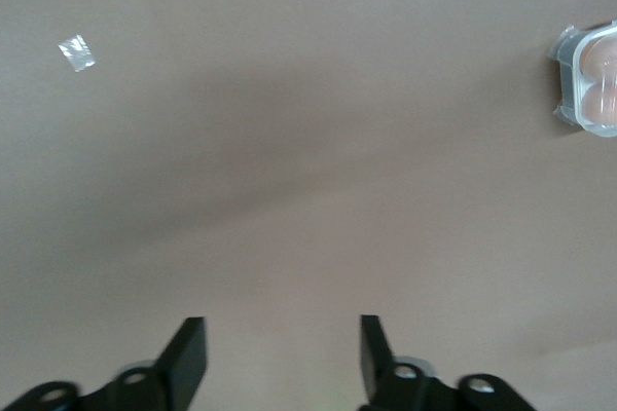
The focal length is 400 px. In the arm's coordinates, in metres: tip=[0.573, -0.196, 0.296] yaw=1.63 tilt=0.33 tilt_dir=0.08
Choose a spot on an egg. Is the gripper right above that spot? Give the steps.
Egg: pixel (608, 106)
Spot straight below the gripper: (295, 129)
Error right in the picture ≈ 0.306 m
Error up in the picture ≈ 0.031 m
Picture right, in the arm's axes = (cos(yaw), sin(yaw)) = (cos(1.63), sin(1.63)) = (-0.059, 0.998)
Picture up, in the arm's axes = (-sin(yaw), cos(yaw)) = (-0.998, -0.059)
Move = error right × picture right + error up × picture up = 0.306 × (-0.059, 0.998) + 0.031 × (-0.998, -0.059) = (-0.049, 0.304) m
Target = tip + move = (0.573, -0.196) + (-0.049, 0.304) = (0.524, 0.108) m
Distance to move = √((-0.049)² + 0.304²) = 0.308 m
Lined up (within 0.02 m)? 0.308 ≥ 0.02, so no
